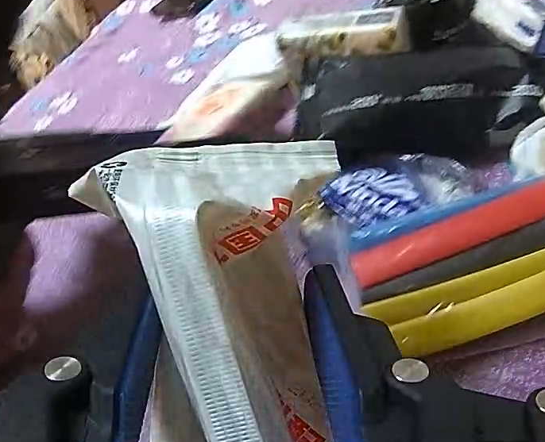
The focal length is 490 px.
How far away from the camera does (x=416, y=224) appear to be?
0.574 feet

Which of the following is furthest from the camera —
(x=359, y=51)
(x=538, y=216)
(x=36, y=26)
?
(x=36, y=26)

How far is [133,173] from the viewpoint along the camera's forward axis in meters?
0.112

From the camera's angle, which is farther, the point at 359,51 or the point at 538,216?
the point at 359,51

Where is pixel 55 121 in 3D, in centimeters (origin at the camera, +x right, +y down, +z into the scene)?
(-20.8, -9.1, 42.8)

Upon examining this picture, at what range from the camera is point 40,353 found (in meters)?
0.241

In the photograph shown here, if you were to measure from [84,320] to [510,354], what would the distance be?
0.207m

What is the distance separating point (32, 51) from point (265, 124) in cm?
175.6

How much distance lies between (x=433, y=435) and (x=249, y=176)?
7.2cm

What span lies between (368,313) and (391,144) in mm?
78

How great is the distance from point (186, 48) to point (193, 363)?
379 mm

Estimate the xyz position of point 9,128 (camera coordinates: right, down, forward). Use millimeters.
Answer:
(-281, -92, 461)

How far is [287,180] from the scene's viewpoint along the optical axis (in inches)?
4.65

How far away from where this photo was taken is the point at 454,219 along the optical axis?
0.169m

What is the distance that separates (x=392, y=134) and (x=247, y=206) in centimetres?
11.6

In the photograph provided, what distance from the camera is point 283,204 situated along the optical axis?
0.380ft

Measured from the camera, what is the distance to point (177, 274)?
0.098 meters

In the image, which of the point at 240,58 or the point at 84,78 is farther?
the point at 84,78

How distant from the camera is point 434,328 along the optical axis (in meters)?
0.161

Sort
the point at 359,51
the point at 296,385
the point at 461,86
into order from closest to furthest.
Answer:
the point at 296,385, the point at 461,86, the point at 359,51

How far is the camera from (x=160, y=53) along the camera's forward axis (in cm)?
43.0

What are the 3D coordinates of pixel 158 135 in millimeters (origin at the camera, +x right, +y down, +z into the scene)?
(-61, -46, 255)
